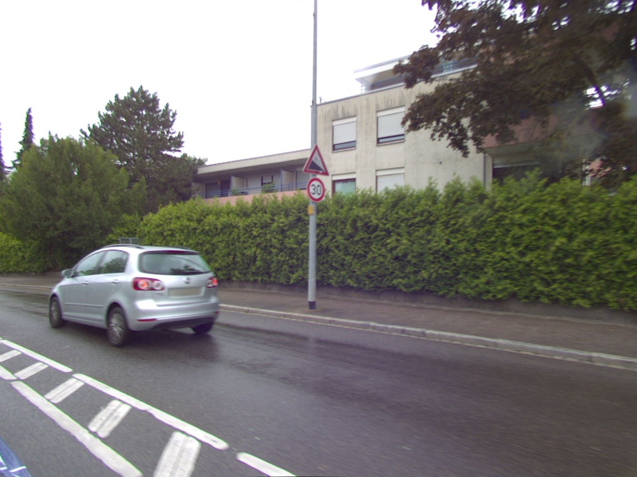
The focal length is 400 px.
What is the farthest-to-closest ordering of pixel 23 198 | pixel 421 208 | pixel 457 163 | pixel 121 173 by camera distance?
pixel 121 173 → pixel 23 198 → pixel 457 163 → pixel 421 208

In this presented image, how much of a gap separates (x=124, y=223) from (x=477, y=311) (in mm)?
17655

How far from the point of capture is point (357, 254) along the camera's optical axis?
427 inches

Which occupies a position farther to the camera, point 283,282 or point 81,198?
point 81,198

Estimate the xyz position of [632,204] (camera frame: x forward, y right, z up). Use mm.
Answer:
(7362, 5605, 586)

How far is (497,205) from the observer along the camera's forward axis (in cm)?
876

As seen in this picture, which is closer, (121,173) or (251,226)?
(251,226)

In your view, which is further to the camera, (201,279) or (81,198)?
(81,198)

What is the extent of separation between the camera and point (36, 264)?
2475 centimetres

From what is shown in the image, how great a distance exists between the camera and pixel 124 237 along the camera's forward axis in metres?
19.8

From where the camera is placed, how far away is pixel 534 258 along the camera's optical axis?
27.0 feet

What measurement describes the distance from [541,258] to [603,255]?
992 millimetres

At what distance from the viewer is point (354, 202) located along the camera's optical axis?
452 inches

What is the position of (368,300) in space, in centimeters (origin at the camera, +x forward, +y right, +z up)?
(1087, 133, -163)

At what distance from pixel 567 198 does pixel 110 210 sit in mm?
19665

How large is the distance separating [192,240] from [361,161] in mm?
8874

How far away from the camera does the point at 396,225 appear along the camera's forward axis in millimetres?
10117

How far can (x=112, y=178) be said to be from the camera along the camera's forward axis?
21557 millimetres

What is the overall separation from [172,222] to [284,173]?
10.9 m

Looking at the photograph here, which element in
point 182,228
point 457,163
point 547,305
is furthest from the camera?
point 457,163

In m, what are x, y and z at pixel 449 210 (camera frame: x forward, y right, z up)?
(9.39, 3.05, 0.64)

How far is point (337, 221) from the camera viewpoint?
36.9 ft

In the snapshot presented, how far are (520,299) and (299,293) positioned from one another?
620cm
